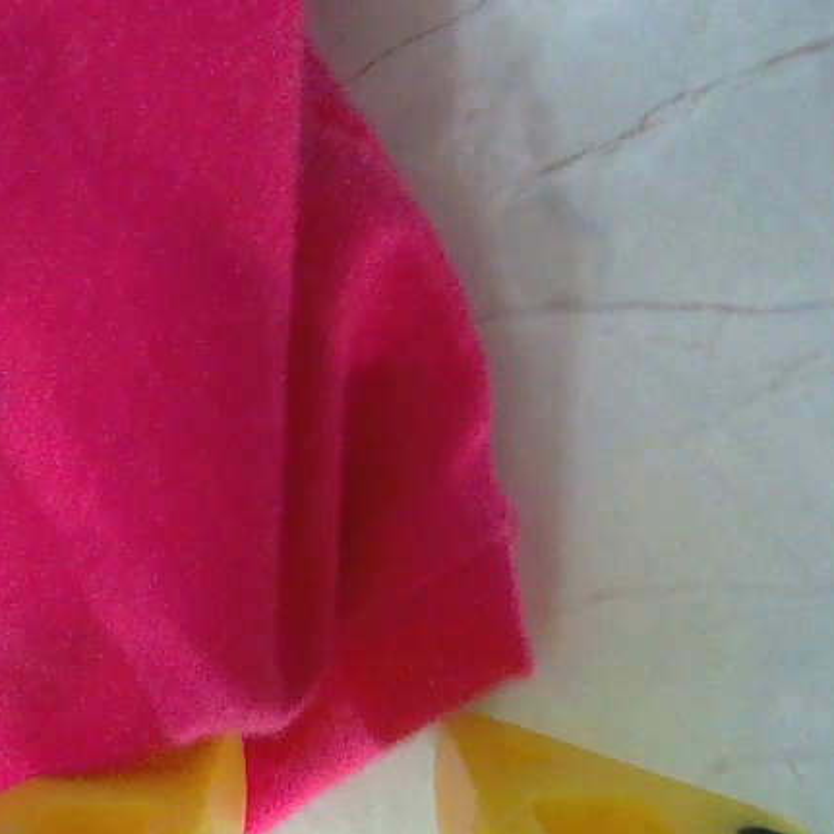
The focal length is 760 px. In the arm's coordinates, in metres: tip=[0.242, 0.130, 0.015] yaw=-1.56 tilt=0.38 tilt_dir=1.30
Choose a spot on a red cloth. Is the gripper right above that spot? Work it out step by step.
Red cloth: at (105, 475)
Where the gripper would land: (337, 753)
Gap right in the picture: about -0.026 m
Gap up in the picture: about 0.035 m
Picture right, in the arm's axes = (cos(yaw), sin(yaw)) = (cos(-1.56), sin(-1.56)) = (0.011, -1.000)
Picture up, in the arm's axes = (-sin(yaw), cos(yaw)) = (1.000, 0.011)
Move = gap right * picture right + gap up * picture up = -0.026 * (0.011, -1.000) + 0.035 * (1.000, 0.011) = (0.035, 0.026) m
New position = tip + move = (0.242, 0.130) + (0.035, 0.026) = (0.277, 0.156) m
Distance to move = sqrt(0.035^2 + 0.026^2) = 0.044 m
Lined up (within 0.02 m)? 0.044 >= 0.02, so no
